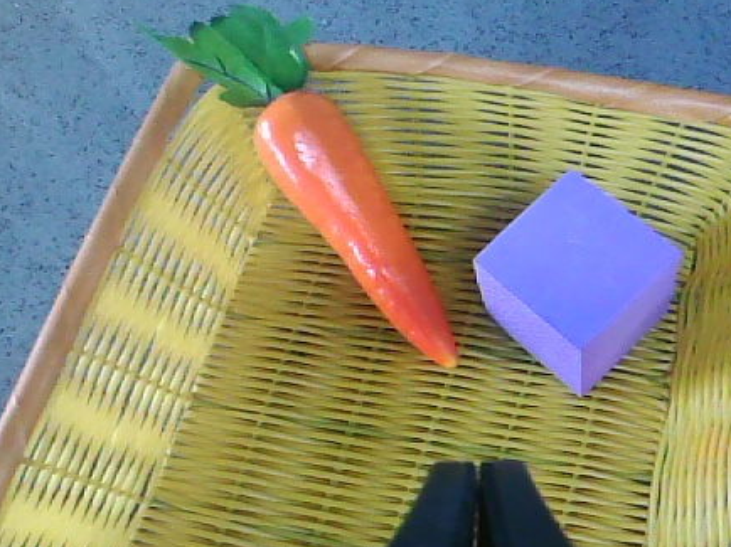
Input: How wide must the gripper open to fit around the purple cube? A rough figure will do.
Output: Somewhere near 3 inches.
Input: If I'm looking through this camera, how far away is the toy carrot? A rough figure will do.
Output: Around 14 inches.
